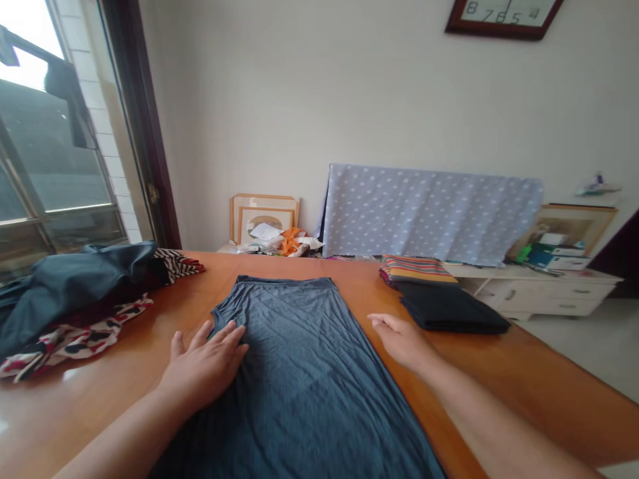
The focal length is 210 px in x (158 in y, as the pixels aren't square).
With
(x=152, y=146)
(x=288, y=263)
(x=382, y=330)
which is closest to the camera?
(x=382, y=330)

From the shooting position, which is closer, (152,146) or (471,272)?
(152,146)

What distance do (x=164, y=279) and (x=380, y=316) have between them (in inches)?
22.48

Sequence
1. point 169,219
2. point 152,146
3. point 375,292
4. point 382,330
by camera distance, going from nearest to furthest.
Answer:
1. point 382,330
2. point 375,292
3. point 152,146
4. point 169,219

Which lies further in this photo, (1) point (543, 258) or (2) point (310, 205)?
(1) point (543, 258)

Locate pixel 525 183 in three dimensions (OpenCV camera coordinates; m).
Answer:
(1.188, -0.433, 1.399)

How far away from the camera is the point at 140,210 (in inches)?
45.84

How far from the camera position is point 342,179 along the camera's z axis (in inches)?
49.12

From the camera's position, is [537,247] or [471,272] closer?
[471,272]

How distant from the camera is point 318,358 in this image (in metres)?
0.37

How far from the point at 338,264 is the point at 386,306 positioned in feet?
0.96

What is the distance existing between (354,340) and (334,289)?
197 mm

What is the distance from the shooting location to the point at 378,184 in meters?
1.31

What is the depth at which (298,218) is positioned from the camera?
5.101 ft

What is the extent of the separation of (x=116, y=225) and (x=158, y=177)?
921 mm

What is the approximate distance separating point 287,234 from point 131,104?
111.1 cm

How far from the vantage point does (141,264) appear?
1.572 feet

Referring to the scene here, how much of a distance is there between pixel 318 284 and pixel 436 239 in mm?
1215

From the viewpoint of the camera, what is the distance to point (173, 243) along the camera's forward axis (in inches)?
54.38

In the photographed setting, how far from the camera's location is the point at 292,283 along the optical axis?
2.012ft

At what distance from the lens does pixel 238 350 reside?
1.077 ft

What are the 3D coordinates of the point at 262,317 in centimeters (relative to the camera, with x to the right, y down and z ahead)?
(-12.9, 23.4, 45.9)

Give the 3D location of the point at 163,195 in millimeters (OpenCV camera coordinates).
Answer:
(-917, -339, 1181)
